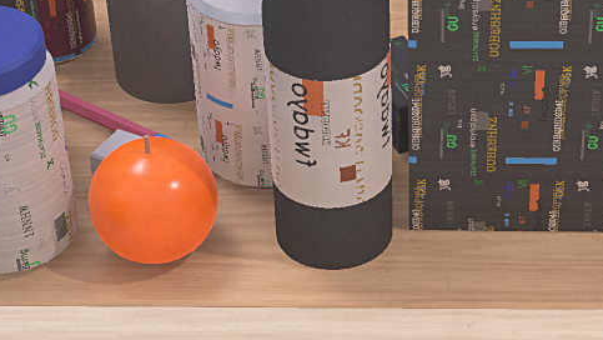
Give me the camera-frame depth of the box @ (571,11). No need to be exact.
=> Along the camera's viewing axis, the box @ (571,11) is 0.80 metres out.
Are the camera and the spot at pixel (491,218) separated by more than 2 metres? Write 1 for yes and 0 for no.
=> 0
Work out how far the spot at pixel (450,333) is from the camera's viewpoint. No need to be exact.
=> The spot at pixel (450,333) has a depth from the camera of 0.35 metres.
